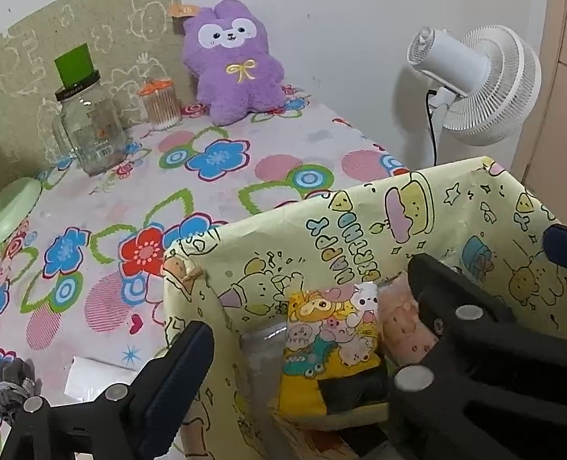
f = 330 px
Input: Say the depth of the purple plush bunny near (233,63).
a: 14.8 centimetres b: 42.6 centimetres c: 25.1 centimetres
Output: b: 42.6 centimetres
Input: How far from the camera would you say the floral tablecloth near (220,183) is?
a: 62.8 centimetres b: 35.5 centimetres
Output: b: 35.5 centimetres
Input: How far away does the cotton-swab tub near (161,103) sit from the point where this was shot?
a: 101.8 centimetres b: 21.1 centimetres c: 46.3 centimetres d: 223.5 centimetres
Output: c: 46.3 centimetres
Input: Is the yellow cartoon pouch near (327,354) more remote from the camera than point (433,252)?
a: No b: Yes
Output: a: No
